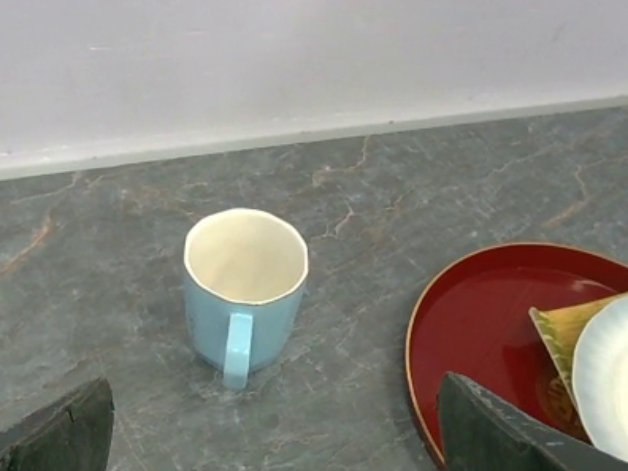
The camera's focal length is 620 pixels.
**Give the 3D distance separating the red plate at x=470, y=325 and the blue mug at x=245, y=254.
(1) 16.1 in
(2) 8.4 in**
2

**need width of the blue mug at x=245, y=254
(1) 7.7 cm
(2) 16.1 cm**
1

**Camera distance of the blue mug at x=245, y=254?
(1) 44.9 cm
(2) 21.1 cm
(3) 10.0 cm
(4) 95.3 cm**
1

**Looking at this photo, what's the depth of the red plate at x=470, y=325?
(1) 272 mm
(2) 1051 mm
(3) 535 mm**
3

